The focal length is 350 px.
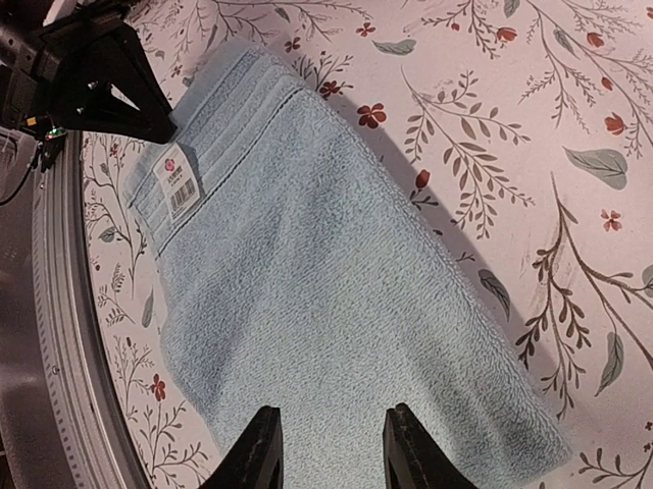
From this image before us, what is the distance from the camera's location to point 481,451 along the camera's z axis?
113mm

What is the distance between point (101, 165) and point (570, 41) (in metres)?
0.41

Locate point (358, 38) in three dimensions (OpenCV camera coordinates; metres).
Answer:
(0.019, -0.129, 0.194)

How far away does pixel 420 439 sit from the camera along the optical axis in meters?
0.07

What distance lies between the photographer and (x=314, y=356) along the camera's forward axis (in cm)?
15.5

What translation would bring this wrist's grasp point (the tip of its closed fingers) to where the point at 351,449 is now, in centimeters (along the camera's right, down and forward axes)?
(0.9, 4.2, 4.5)

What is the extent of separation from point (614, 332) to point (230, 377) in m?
0.19

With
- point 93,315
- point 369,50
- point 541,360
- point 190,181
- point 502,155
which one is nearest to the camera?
point 541,360

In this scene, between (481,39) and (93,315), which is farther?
(93,315)

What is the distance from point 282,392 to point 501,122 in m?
0.17

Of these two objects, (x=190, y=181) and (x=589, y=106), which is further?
(x=190, y=181)

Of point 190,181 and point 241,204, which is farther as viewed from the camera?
point 190,181

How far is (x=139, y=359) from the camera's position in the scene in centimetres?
22.6

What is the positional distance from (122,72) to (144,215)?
111 mm

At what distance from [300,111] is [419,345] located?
134mm

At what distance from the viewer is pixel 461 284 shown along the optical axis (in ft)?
0.44

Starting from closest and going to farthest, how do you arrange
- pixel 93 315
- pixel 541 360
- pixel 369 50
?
pixel 541 360
pixel 369 50
pixel 93 315

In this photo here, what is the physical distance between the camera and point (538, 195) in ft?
0.45

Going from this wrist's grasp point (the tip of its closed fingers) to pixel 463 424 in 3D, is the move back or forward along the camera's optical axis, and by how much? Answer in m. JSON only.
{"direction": "forward", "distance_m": 0.025}

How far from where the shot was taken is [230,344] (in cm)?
17.2

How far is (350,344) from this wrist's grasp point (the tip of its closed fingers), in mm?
57

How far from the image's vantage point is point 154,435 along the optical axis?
20.8cm

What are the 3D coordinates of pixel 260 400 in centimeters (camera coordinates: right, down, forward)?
(-3.4, 8.0, 16.1)

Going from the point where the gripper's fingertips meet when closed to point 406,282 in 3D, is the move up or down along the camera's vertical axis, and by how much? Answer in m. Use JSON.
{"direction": "up", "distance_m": 0.036}

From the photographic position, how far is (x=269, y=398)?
15.9 cm

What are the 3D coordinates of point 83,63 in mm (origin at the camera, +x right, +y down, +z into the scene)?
(-135, -99, 141)

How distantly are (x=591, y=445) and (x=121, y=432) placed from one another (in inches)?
12.71
